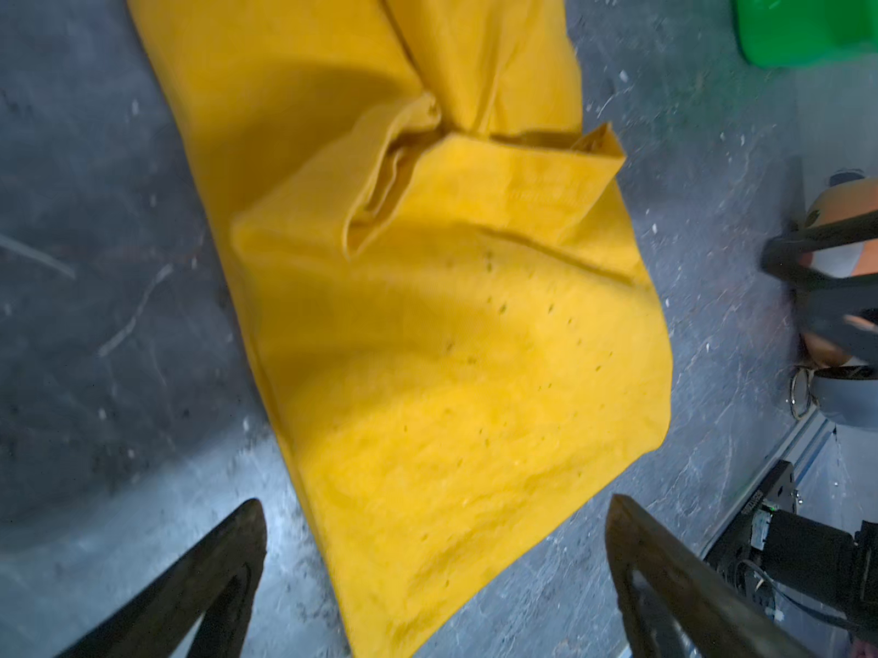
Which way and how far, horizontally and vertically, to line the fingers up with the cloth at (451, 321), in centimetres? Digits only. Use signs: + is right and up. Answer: [+0.6, +1.7]
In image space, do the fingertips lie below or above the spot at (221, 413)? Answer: below
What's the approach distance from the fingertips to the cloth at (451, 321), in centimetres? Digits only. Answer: 7.4
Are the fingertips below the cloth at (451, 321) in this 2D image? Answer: yes
